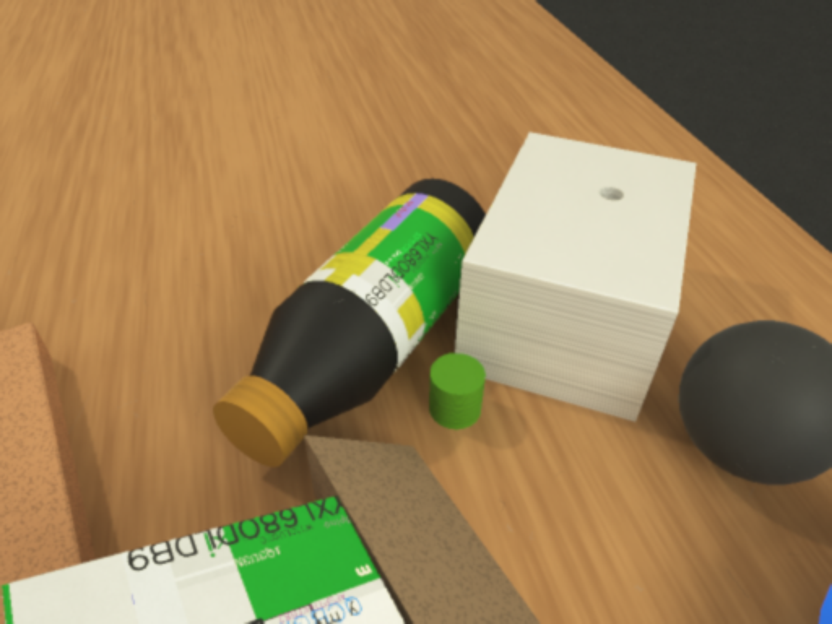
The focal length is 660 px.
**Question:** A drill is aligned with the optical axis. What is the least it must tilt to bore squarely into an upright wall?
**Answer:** 43°.

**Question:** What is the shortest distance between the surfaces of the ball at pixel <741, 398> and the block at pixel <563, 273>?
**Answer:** 1 cm.

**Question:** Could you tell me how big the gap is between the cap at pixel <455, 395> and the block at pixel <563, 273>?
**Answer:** 1 cm.

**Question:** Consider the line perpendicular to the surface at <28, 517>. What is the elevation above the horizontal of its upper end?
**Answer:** 90°.

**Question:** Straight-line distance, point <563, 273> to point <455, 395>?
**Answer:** 6 cm.

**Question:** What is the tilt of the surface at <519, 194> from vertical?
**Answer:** 90°.

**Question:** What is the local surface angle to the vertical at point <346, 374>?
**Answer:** 24°.

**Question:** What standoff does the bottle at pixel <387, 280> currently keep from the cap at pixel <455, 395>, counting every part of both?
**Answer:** 1 cm.

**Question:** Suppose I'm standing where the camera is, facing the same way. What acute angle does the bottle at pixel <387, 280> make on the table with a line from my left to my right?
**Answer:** 60°.

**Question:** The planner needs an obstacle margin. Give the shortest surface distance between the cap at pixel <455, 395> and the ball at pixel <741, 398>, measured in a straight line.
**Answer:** 7 cm.

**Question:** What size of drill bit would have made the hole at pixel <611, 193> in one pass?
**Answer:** 1 cm.

